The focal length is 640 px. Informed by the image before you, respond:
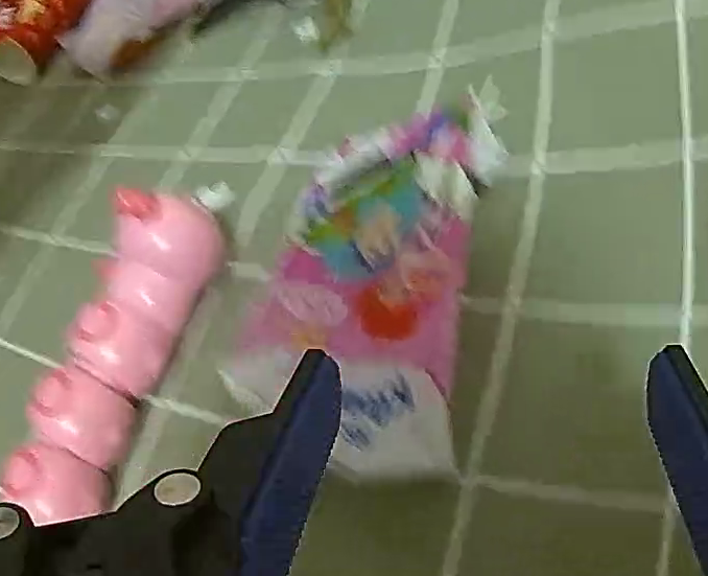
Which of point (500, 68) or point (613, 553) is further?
point (500, 68)

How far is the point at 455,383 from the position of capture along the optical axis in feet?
0.55

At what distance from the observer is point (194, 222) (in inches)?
7.49

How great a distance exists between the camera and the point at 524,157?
0.19 meters

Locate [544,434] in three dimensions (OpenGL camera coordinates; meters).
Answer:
(0.046, -0.037, -0.153)

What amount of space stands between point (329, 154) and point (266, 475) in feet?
0.52

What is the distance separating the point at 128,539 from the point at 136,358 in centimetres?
11.8

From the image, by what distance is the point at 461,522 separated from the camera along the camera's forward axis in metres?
0.15

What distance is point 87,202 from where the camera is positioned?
0.26 m

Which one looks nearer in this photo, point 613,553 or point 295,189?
point 613,553

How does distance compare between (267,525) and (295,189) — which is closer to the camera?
(267,525)

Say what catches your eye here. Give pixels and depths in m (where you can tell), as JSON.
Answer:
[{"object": "pink printed wrapper", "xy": [376, 271]}, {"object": "pink ribbed bottle", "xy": [126, 333], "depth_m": 0.183}]

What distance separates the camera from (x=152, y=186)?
0.827 ft

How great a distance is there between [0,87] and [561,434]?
39.0 centimetres

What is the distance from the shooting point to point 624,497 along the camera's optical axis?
13.7 centimetres

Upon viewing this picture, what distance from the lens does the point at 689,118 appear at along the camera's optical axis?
0.16 metres

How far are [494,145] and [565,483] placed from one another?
0.11 metres

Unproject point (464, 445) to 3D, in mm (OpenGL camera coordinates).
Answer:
(26, -40, -159)
